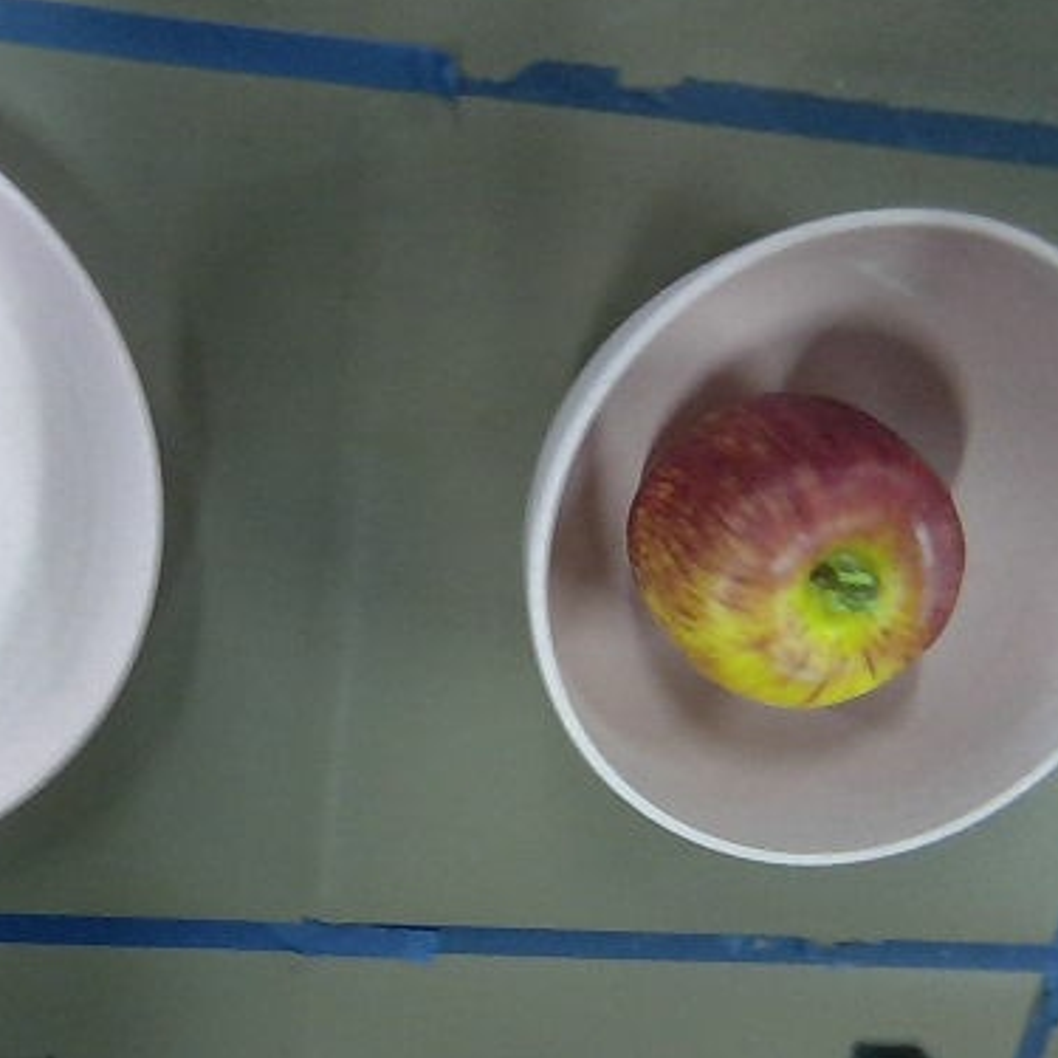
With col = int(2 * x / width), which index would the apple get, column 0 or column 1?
column 1
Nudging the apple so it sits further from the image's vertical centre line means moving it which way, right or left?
right
